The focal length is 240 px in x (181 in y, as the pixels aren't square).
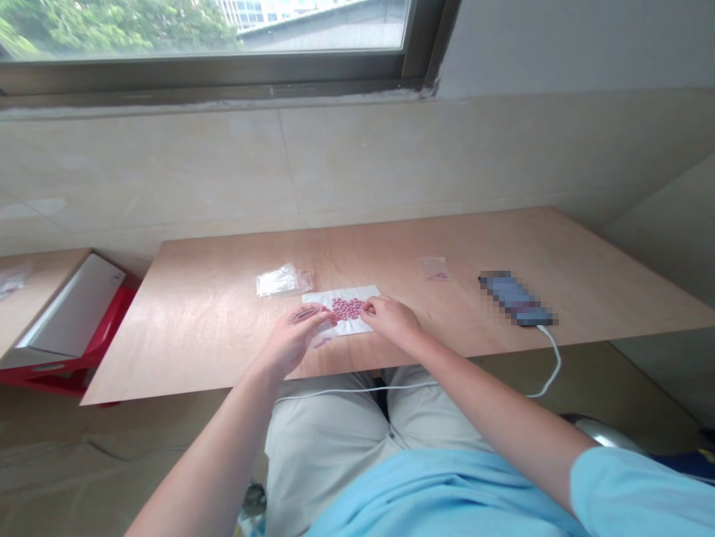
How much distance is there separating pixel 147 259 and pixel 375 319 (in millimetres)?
756

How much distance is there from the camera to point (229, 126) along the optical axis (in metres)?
0.455

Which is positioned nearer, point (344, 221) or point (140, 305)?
point (140, 305)

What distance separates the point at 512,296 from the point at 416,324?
0.309 metres

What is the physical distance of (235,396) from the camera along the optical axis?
284 mm

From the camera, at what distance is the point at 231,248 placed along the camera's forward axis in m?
0.643

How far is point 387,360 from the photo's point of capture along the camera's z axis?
0.437 meters

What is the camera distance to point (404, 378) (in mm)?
481

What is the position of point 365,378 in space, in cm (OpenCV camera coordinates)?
(1.6, 32.2, 53.7)

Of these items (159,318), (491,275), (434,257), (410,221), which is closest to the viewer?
(159,318)

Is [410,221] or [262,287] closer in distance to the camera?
[262,287]

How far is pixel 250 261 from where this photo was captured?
60.7 cm

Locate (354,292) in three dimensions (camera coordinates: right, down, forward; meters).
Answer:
(-0.009, 0.072, 0.547)

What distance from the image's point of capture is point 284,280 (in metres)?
0.542

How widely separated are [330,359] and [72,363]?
3.307ft

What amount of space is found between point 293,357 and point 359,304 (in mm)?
218

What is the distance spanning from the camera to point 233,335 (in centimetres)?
45.5

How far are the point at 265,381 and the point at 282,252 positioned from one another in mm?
427

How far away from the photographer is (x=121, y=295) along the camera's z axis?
0.672 metres

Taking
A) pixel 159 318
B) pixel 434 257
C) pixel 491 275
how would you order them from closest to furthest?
pixel 159 318 → pixel 491 275 → pixel 434 257

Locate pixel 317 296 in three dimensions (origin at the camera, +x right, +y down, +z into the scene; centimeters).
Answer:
(-9.0, 8.3, 53.4)

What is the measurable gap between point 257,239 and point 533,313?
68.3cm

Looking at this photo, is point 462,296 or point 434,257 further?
point 434,257
